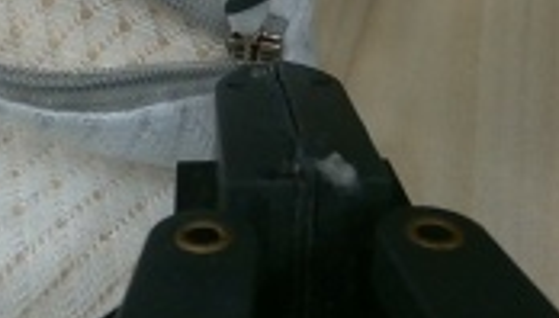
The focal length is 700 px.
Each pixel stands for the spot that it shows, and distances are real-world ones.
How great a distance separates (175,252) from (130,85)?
49 millimetres

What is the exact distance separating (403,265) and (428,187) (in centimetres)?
6.4

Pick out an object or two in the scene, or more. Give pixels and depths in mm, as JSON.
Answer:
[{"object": "zipper slider", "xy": [255, 40], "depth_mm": 110}]

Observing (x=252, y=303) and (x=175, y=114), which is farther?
(x=175, y=114)

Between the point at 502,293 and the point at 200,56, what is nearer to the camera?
the point at 502,293

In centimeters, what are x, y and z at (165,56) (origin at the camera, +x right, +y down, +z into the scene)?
(-2.0, -1.8, 12.1)

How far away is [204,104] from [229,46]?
0.017 metres

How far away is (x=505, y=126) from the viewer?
0.418ft

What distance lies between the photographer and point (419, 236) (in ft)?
0.207

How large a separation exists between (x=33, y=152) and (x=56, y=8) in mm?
28

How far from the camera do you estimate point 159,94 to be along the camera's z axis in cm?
10.2

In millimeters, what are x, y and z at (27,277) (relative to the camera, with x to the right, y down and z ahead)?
(-38, 18, 104)

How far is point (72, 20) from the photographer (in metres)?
0.121

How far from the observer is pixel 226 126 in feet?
0.250

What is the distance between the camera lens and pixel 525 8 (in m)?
0.138

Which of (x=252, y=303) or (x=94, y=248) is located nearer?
(x=252, y=303)

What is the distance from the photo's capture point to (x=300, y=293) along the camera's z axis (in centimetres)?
6.9

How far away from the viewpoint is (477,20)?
13.5 cm
